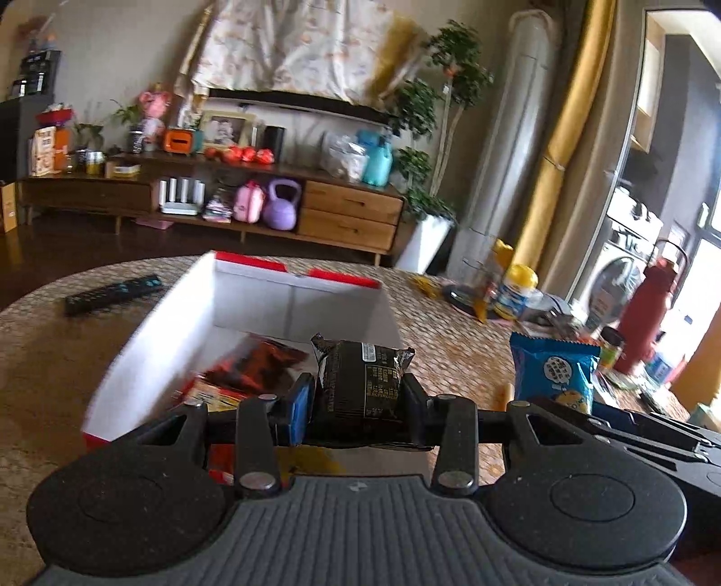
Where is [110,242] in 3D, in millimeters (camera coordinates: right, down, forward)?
(-1348, -321, 1462)

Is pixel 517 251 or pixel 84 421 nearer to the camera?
pixel 84 421

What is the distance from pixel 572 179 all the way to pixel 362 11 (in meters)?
1.409

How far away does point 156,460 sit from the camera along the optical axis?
2.30 inches

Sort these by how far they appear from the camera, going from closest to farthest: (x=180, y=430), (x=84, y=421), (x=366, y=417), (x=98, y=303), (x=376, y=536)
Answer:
(x=376, y=536)
(x=180, y=430)
(x=366, y=417)
(x=84, y=421)
(x=98, y=303)

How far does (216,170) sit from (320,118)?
25.47 inches

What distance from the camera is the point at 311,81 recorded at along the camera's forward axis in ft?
4.793

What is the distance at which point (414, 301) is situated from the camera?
0.621m

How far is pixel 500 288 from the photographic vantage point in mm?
631

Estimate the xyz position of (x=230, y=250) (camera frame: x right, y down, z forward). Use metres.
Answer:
(-0.675, -0.268, 1.689)

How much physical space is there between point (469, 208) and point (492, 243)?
0.227 meters

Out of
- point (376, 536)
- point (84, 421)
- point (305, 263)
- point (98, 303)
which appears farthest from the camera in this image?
point (305, 263)

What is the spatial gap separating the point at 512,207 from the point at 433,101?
70.1cm

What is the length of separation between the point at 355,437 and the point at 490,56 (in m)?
2.043

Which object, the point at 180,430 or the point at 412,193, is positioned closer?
the point at 180,430

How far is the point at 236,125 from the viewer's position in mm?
1652

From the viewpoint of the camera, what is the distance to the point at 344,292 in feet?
1.303

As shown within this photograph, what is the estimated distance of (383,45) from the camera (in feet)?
4.664

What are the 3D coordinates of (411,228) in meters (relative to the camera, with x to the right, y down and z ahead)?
(0.282, -0.382, 1.735)

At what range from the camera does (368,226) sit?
1703mm

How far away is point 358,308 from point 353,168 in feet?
4.516

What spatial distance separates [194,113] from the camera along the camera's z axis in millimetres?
1507

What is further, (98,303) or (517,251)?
(517,251)
